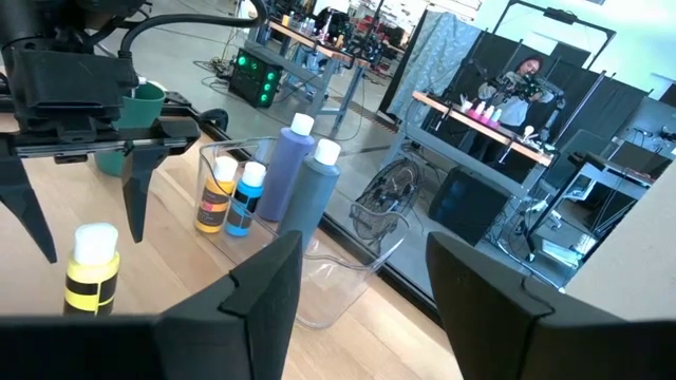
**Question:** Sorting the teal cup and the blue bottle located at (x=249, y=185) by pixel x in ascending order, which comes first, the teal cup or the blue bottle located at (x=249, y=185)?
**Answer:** the teal cup

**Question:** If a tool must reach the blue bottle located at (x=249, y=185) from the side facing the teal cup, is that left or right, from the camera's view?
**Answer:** left

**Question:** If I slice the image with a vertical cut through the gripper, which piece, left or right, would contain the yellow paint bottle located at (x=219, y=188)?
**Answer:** left

